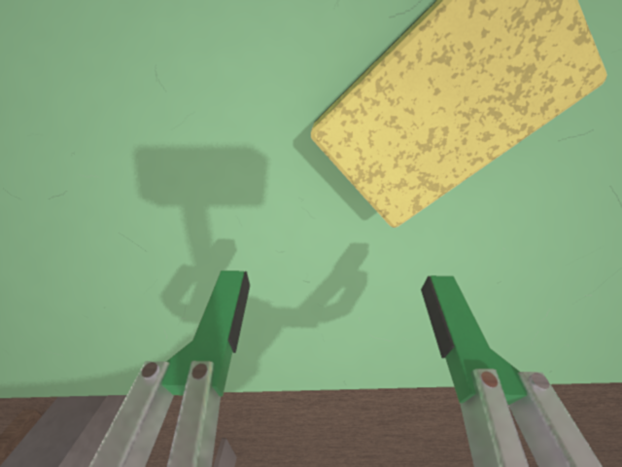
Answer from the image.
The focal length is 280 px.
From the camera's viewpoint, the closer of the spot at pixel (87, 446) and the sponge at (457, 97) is the sponge at (457, 97).
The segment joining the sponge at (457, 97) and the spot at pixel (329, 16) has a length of 0.067 meters.
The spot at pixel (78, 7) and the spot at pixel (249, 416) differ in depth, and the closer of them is the spot at pixel (78, 7).
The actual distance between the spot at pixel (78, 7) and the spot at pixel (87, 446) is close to 1.490 meters.
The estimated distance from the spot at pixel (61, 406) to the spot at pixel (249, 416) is 1.123 meters.
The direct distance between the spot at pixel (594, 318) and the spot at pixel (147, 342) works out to 0.356 meters.
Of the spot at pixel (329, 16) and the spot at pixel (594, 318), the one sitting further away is the spot at pixel (594, 318).
